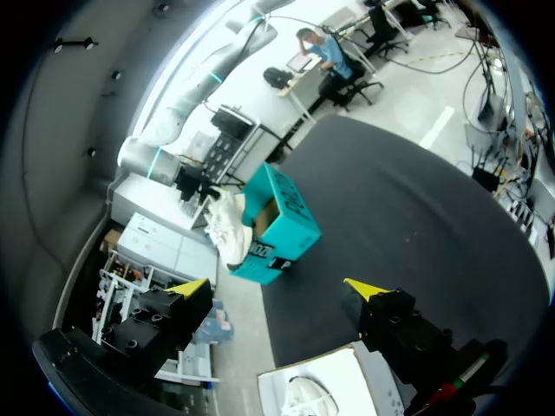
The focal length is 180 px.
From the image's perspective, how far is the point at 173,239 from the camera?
9.619ft

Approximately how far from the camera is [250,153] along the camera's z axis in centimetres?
322.7

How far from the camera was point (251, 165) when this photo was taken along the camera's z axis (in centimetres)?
337.2

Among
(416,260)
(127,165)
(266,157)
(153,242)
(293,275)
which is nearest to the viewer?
(416,260)

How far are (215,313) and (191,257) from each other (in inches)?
47.44

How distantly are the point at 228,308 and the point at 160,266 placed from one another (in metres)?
1.268

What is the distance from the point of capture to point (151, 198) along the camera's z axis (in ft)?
9.918

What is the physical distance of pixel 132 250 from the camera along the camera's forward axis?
2.130 meters

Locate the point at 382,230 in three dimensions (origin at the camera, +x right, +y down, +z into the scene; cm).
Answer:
(24.8, 4.3, 38.1)

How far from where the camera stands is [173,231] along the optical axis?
3.051 meters

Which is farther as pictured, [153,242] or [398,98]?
[153,242]

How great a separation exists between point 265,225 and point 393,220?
0.565 m

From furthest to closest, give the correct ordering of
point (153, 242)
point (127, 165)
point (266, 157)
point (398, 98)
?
point (266, 157) > point (153, 242) > point (398, 98) > point (127, 165)

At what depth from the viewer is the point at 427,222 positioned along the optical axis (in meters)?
0.293

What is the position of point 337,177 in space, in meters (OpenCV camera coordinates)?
(0.204, -0.121, 0.595)

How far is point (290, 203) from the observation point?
0.571 m

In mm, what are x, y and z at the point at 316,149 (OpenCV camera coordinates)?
(175, -290, 794)

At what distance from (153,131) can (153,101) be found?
9.365 ft

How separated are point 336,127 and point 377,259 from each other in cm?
62.4

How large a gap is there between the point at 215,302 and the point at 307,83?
12.475ft

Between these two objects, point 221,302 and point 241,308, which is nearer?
point 241,308

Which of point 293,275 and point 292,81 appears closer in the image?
point 293,275

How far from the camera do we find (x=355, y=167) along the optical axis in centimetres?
54.2
